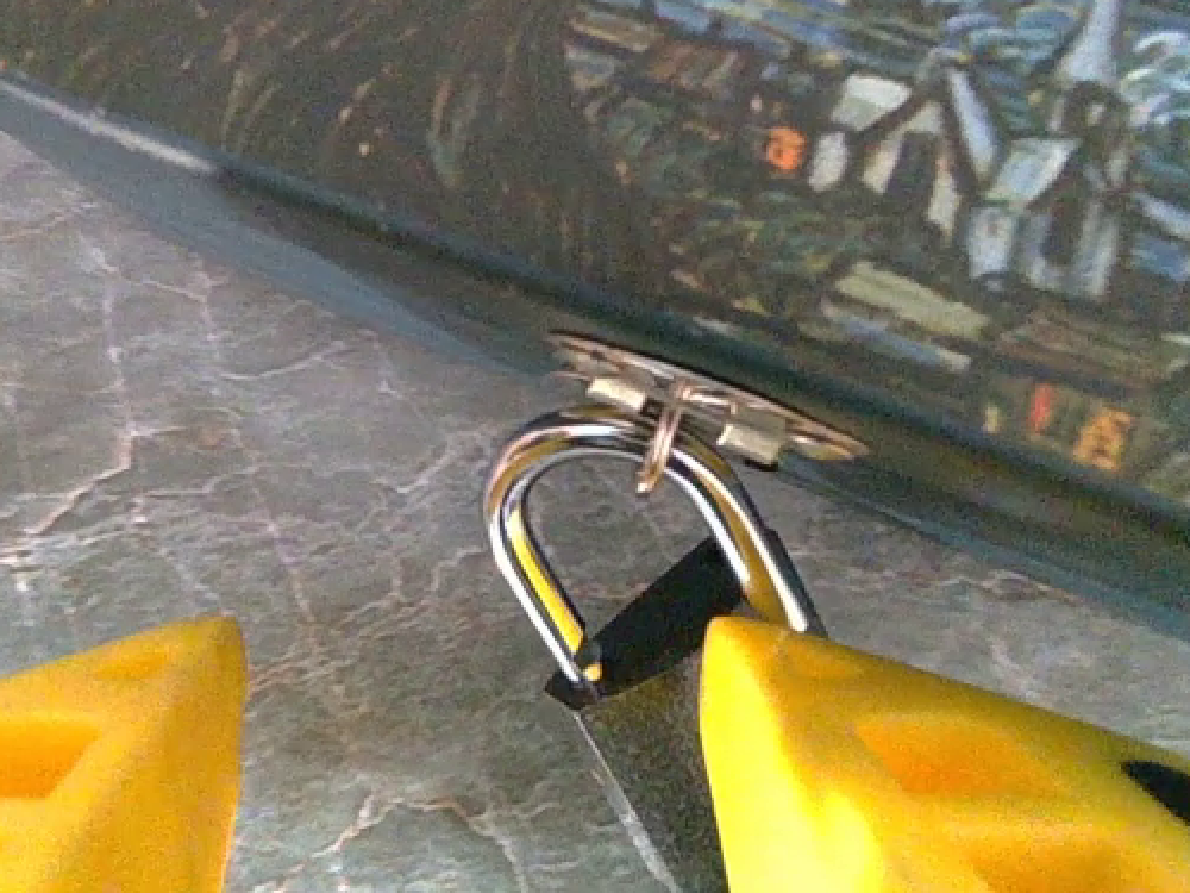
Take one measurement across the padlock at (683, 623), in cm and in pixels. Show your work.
Actual size ~ 2.9 cm
Edge pixels: (554, 697), (790, 563)
Apparent size = sqrt((790 - 554)**2 + (697 - 563)**2) = 271 px
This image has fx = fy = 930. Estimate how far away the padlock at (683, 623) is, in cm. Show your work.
Depth = focal length * actual size / apparent size = 930 * 2.9 / 271 = 10.0 cm
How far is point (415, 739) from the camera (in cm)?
12.1
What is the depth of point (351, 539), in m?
0.127
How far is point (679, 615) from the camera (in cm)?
10.1
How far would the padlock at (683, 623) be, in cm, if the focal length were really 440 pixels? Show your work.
Depth = focal length * actual size / apparent size = 440 * 2.9 / 271 = 4.7 cm
